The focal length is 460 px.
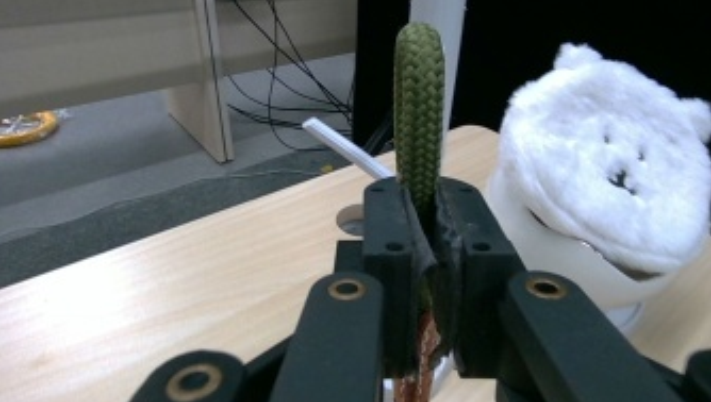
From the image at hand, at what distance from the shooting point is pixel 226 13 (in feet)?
4.78

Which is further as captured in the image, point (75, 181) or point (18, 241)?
point (75, 181)

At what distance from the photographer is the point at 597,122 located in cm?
27.8

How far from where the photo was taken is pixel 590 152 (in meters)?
0.27

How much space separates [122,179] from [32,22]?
0.59 meters

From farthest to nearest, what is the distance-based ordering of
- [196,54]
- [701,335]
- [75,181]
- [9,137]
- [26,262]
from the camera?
[9,137] → [75,181] → [196,54] → [26,262] → [701,335]

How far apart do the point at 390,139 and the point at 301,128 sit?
2.000ft

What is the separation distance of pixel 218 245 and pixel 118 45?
3.903 feet

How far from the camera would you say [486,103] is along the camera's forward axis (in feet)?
3.90

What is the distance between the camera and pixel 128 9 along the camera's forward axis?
1.29 metres

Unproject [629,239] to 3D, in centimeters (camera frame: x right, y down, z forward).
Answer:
(15.5, 2.2, 25.4)

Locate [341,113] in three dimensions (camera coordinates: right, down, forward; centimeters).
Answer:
(-6.0, -39.5, 208.0)

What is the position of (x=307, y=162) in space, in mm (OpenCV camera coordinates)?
(-178, -146, 1756)

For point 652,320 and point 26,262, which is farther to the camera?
point 26,262

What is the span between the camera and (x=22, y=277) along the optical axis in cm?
125.3

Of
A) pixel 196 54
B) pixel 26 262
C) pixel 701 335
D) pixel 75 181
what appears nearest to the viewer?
pixel 701 335

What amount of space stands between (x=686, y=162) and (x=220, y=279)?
33.2 cm

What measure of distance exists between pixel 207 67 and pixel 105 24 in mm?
315

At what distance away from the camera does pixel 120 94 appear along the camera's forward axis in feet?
4.59

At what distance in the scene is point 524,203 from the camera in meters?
0.27

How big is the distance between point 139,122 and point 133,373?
1.91 m

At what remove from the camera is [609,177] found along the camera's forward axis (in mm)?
267

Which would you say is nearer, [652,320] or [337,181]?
[652,320]
